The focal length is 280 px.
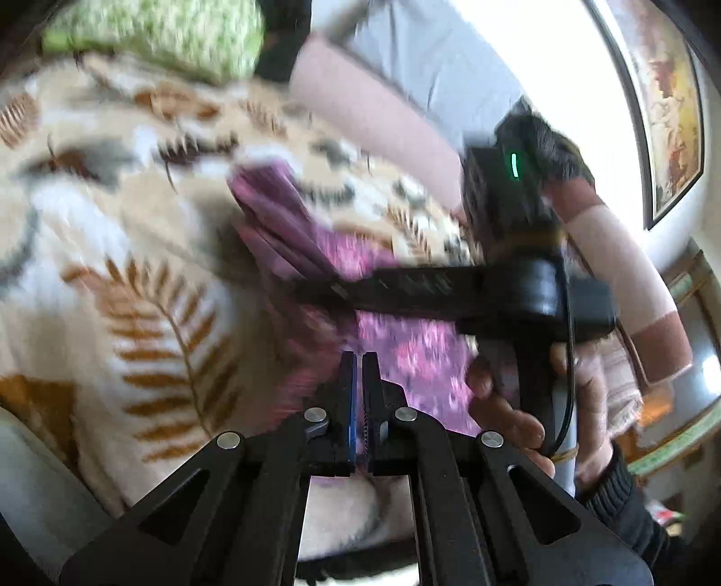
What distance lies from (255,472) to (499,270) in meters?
0.118

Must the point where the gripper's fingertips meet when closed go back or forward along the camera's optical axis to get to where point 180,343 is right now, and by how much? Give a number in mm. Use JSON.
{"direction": "forward", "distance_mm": 39}

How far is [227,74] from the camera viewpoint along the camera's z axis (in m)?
0.334

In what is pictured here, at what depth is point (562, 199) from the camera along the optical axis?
71.9 centimetres

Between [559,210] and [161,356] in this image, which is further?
[559,210]

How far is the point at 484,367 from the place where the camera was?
137 mm

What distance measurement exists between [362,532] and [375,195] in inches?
22.47

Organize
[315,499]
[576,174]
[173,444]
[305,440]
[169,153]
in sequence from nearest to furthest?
[305,440]
[173,444]
[315,499]
[169,153]
[576,174]

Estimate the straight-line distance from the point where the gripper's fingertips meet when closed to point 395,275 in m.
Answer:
0.050

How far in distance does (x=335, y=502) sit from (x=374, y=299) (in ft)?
0.584

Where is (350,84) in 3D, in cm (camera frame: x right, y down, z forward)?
(-1.4, -49.5, 51.6)

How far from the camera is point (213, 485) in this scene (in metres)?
0.049

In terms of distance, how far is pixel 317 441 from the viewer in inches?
2.90

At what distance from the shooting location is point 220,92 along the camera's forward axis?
37.7 centimetres

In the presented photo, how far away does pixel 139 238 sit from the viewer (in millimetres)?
177

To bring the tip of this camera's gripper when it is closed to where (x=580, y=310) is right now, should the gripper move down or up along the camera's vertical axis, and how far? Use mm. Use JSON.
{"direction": "up", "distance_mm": 28}

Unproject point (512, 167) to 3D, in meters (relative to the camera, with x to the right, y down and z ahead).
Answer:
(0.083, -0.069, 0.121)

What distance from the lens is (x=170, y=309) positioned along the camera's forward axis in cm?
17.5

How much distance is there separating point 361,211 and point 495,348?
0.399 m

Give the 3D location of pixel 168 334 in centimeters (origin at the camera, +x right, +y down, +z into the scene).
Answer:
(-13.6, 2.8, 16.6)

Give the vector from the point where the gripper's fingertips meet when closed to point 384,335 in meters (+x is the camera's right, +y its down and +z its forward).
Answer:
(0.029, 0.007, 0.158)

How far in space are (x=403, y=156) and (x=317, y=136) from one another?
234mm

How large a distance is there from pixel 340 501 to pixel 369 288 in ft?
0.607

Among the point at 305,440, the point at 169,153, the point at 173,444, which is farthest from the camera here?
the point at 169,153

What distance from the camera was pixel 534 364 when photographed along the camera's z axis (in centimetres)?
12.1

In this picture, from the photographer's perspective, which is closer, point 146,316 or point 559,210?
point 146,316

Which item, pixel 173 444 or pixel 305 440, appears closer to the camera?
pixel 305 440
